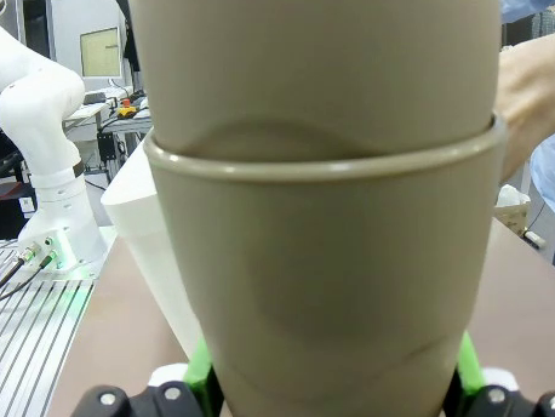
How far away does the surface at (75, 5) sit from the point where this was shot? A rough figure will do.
120 in
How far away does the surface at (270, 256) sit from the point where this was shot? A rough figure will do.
3 in
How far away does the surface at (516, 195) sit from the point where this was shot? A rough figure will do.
91 in
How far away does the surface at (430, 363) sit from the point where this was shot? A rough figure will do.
3 in
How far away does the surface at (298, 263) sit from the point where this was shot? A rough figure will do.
3 in
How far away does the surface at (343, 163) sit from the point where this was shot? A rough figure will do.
2 in
